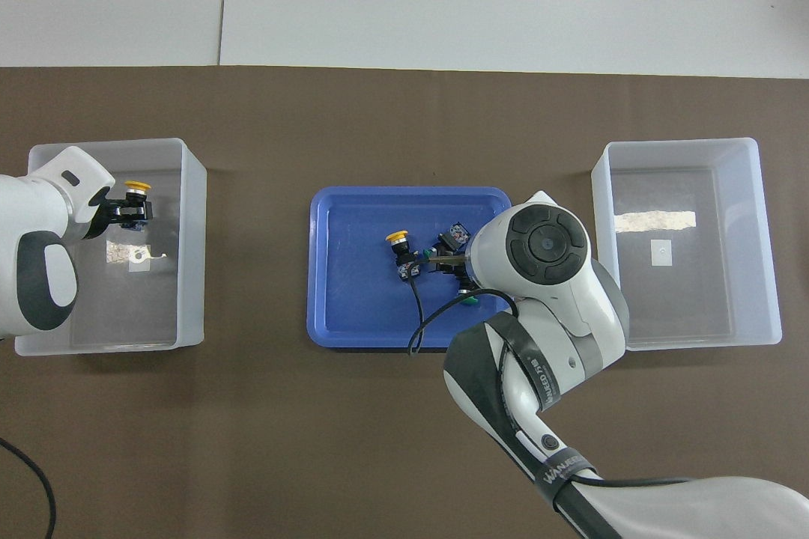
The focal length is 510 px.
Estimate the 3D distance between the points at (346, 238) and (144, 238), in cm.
34.2
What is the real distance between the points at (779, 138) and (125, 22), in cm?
120.6
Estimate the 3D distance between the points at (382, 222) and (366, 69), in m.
0.286
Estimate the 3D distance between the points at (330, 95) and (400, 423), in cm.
58.7
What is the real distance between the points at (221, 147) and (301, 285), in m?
0.283
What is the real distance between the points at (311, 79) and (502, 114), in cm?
35.0
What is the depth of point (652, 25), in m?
0.954
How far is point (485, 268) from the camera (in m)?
0.481
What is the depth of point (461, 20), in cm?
94.9
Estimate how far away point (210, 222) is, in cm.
87.7
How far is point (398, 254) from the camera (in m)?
0.862
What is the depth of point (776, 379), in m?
0.857
